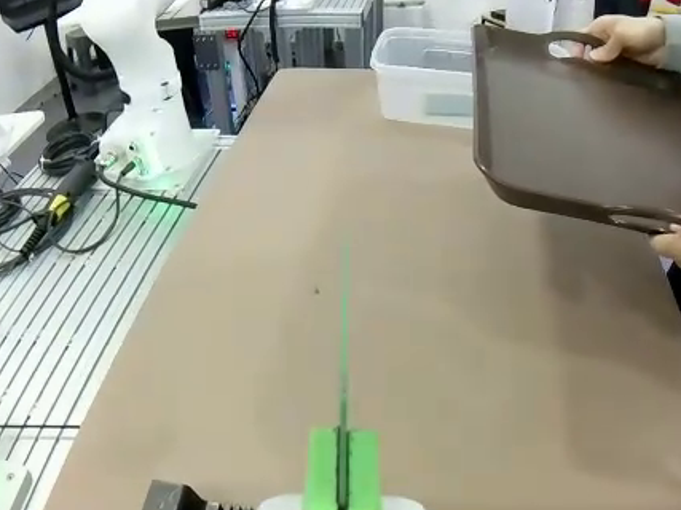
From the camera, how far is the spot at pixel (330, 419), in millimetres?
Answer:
478 mm
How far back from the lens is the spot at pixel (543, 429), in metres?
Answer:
0.459 m
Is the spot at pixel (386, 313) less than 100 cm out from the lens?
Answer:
yes
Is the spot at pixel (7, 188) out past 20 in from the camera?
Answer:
yes
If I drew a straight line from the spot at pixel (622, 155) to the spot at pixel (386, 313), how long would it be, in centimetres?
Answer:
27.8 cm
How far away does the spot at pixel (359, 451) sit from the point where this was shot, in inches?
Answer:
5.1 in
